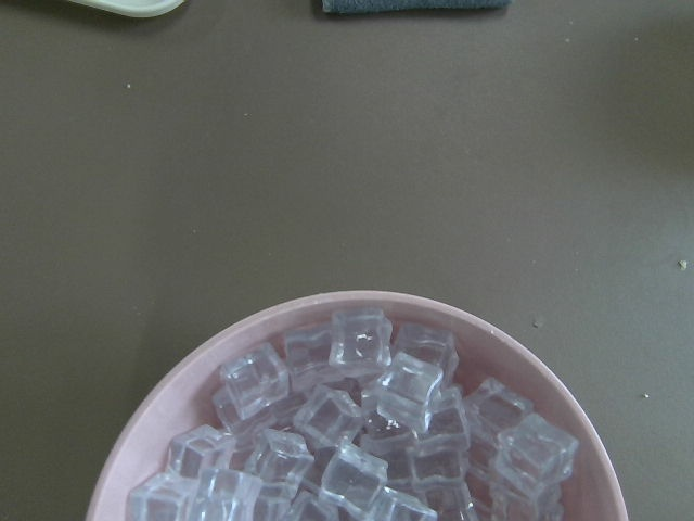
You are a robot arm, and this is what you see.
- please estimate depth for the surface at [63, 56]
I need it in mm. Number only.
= 299
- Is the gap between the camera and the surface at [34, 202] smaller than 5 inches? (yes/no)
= No.
